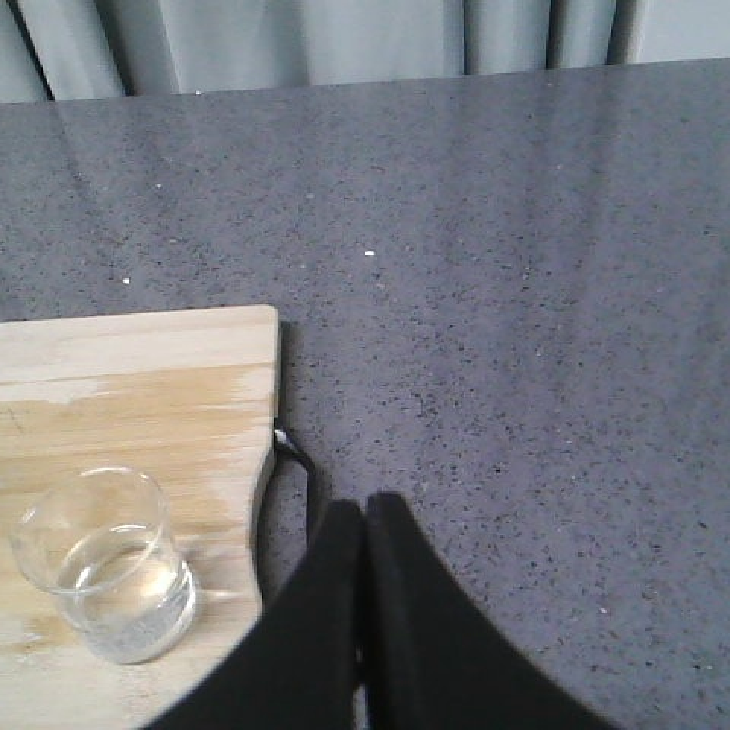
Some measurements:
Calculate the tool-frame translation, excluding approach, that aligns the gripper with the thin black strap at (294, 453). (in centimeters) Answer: left 3.4 cm; down 9.8 cm
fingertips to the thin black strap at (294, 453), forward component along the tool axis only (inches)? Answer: roughly 8.3 in
